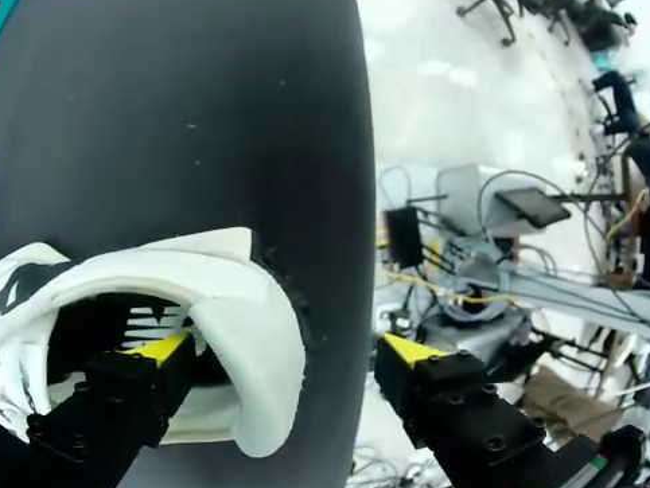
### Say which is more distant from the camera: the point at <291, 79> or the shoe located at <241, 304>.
The point at <291, 79>.

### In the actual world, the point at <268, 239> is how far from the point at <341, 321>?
About 0.074 metres.

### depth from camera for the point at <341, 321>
About 0.189 metres.

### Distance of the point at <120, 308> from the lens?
About 0.116 metres.

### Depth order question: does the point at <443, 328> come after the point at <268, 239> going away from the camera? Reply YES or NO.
YES.

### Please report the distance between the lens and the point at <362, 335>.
About 0.195 metres.

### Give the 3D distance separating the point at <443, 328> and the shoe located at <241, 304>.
About 0.973 metres.

